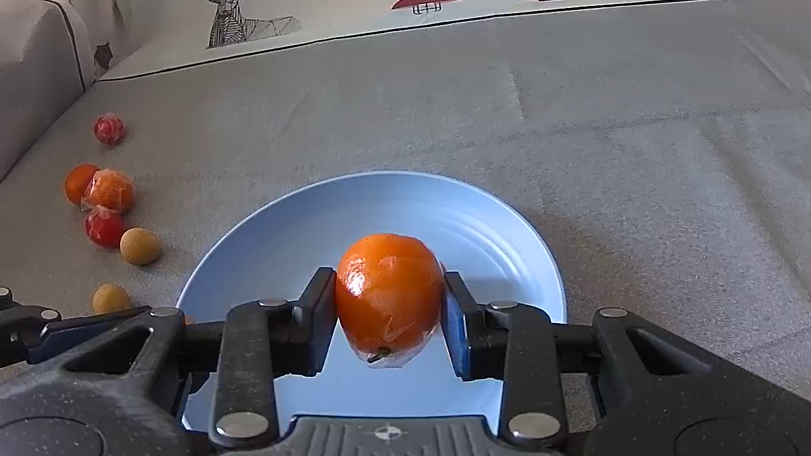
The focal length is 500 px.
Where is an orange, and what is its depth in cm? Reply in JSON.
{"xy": [388, 278], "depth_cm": 12.4}
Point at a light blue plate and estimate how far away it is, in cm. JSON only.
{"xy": [270, 254], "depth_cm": 28.7}
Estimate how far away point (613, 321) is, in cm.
8.6
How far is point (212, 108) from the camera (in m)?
0.463
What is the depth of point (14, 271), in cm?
31.8
